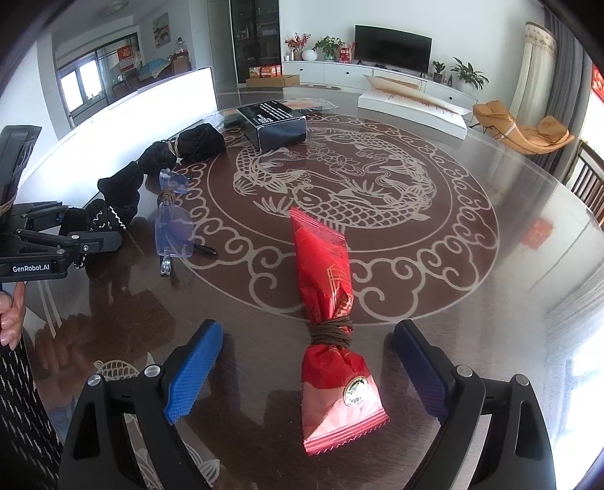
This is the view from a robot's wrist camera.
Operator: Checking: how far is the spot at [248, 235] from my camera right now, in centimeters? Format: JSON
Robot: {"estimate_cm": 16.2}
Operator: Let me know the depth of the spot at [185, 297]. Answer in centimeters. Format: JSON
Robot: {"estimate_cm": 13.1}
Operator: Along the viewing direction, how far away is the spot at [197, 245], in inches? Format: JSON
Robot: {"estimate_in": 6.0}
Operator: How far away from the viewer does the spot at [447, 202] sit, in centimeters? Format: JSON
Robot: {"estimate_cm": 18.5}
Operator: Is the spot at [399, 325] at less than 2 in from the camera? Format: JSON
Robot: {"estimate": false}
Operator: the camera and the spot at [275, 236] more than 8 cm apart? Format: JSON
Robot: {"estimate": true}
